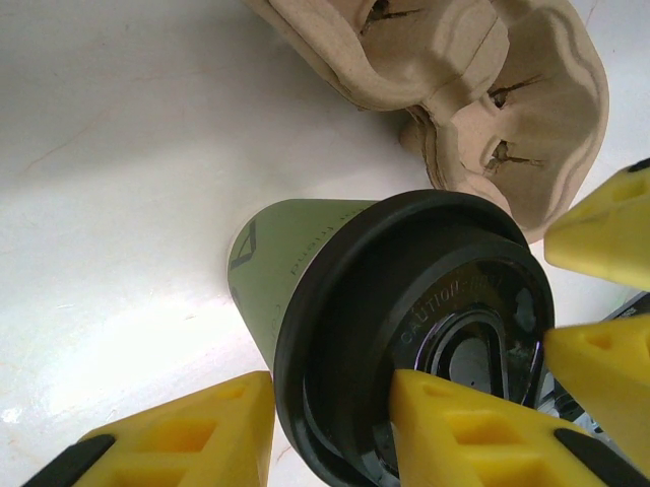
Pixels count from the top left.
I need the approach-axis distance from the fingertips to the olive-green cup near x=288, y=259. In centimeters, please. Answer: Around 4.0 centimeters.
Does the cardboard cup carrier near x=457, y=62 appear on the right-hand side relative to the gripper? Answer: Yep.
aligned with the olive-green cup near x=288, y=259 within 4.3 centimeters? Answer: Yep.
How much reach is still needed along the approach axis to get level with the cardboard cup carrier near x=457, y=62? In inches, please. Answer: Around 4.3 inches.
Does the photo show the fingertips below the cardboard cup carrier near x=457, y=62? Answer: Yep.
